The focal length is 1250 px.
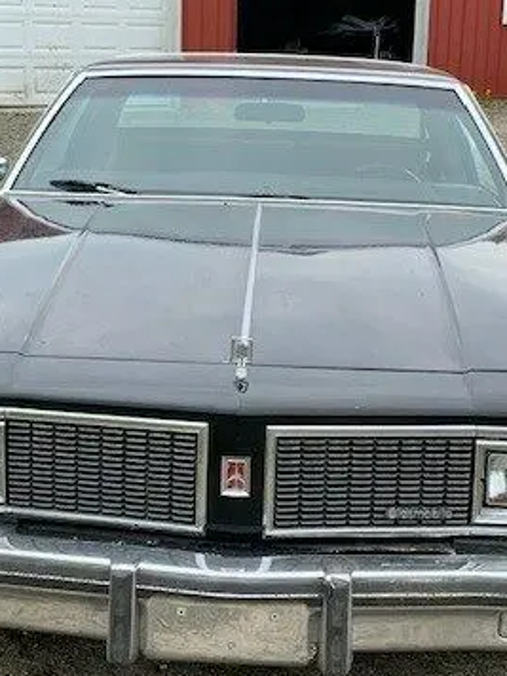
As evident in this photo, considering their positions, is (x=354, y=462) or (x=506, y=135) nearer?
(x=354, y=462)

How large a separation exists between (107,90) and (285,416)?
2.19 m

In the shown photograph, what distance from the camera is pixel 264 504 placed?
2.66m

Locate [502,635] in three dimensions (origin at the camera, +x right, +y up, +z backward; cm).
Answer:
(53, -63, -268)

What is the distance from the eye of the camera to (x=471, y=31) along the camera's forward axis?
16927 mm

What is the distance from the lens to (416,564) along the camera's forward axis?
263cm

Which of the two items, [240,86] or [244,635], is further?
[240,86]

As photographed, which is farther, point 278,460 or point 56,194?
point 56,194

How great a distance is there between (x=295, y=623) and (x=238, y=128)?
2.15 meters

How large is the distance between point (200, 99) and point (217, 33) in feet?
37.1

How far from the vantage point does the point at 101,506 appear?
270 cm

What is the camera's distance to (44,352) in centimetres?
278

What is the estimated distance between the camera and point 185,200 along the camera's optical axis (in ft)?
12.8

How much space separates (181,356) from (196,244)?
2.53 feet

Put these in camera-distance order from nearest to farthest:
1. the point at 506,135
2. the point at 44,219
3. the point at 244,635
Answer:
the point at 244,635
the point at 44,219
the point at 506,135

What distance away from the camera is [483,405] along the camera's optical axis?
2.66m

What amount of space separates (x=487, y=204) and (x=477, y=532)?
1641 mm

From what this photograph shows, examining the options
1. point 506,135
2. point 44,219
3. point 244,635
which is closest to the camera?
point 244,635

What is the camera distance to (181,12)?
49.1 feet

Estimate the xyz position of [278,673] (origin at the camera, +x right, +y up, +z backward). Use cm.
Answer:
(7, -89, -334)

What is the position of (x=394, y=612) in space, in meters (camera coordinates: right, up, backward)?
(0.29, -0.57, -2.61)

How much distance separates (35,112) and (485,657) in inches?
466

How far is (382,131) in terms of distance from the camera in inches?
169
